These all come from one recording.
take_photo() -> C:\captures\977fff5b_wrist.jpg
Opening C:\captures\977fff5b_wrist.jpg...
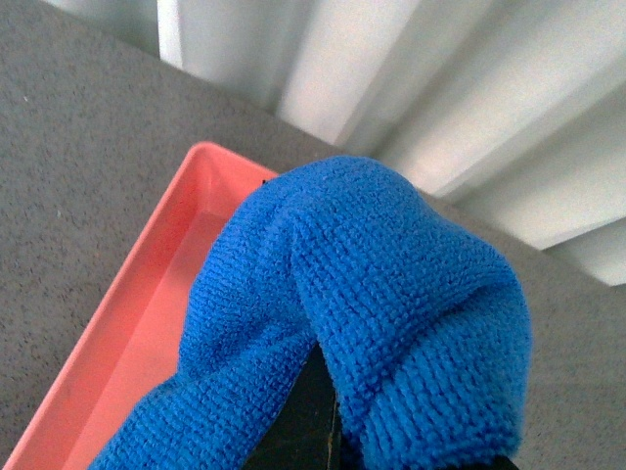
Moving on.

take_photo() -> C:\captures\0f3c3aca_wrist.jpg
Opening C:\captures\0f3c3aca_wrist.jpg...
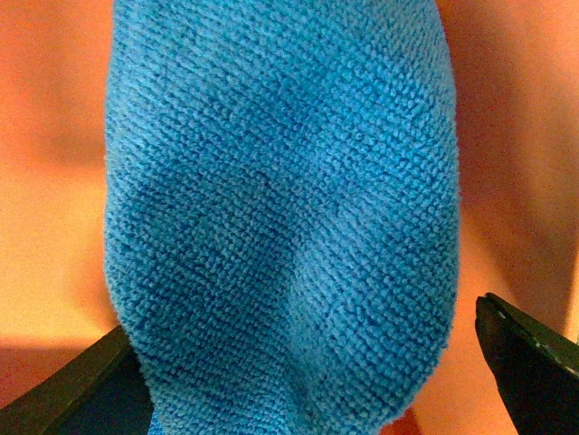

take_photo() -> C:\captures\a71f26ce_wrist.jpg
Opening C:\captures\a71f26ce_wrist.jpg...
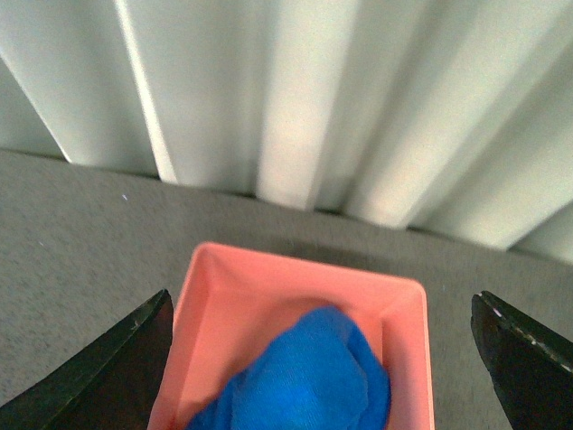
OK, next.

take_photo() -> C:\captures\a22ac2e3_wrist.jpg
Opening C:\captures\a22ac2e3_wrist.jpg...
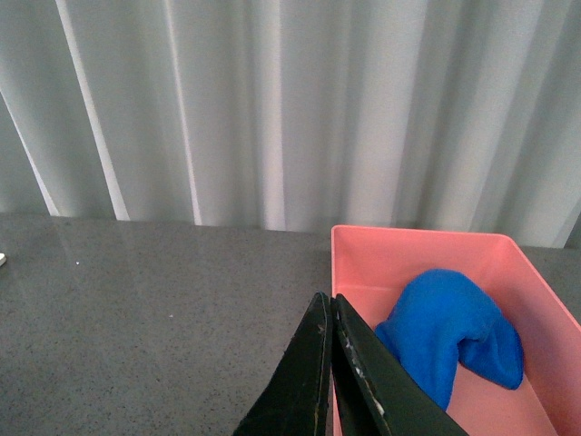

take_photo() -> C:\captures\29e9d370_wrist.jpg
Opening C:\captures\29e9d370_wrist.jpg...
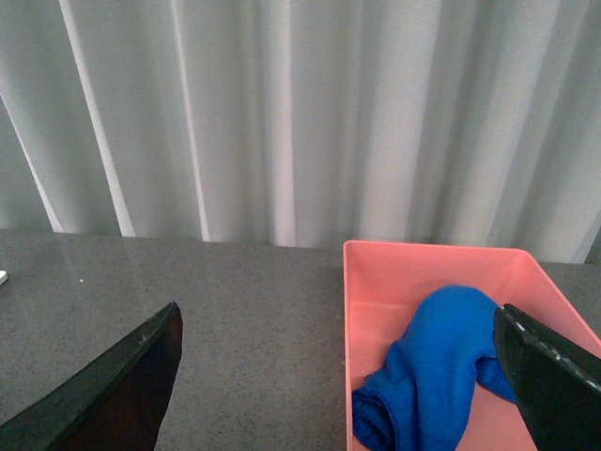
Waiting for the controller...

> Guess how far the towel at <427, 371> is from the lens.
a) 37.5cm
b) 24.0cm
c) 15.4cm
a
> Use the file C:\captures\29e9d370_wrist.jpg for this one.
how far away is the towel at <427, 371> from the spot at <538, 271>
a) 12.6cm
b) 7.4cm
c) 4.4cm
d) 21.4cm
d
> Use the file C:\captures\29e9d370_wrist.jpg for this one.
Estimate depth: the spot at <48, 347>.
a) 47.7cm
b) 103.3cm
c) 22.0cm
a
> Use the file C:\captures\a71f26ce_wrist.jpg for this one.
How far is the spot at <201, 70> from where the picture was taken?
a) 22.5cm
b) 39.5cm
b
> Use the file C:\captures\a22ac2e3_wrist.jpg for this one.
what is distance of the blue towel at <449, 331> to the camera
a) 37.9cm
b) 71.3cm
a
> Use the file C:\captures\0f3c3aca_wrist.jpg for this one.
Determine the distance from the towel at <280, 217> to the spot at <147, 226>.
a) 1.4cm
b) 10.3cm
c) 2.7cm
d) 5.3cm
c
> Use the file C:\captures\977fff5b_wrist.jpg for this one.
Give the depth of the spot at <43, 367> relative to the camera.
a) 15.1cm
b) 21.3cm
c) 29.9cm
c
